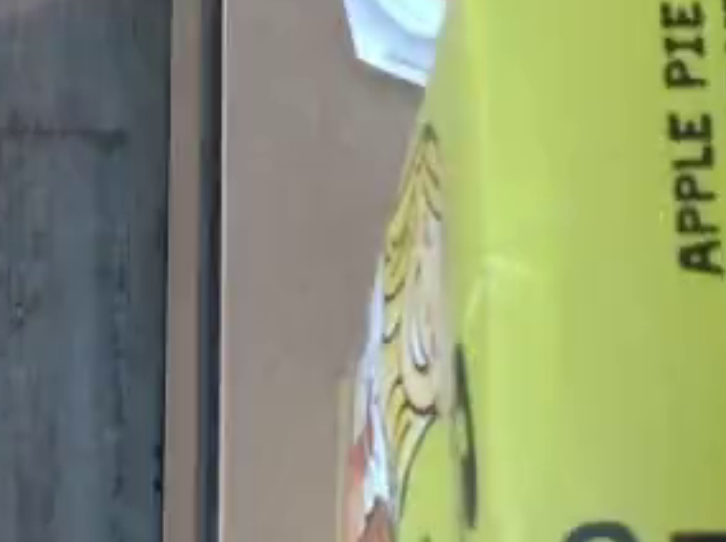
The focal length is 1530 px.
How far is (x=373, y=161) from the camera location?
0.315 m

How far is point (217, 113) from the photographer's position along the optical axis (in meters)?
0.321

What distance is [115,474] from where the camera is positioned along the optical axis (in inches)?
40.03

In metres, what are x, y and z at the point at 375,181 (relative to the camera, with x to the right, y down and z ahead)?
(0.003, -0.018, 0.314)

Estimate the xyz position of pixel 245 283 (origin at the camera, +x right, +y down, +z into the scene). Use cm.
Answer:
(-2.3, 0.2, 30.1)

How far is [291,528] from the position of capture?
282 millimetres

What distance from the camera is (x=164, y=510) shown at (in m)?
0.943

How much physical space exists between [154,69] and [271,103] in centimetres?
84.1

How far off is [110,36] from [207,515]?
34.95 inches

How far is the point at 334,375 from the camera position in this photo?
29.6cm

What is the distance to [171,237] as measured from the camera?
1.014 m

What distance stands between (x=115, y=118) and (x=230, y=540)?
867mm

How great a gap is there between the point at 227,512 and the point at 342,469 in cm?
2.5

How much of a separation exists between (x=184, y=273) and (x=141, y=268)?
0.085m

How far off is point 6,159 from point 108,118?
7.9 cm

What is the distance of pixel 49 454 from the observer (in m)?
1.015

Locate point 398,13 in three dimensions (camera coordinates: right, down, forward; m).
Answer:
(0.007, -0.049, 0.301)

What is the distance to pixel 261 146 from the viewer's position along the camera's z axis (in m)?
0.313
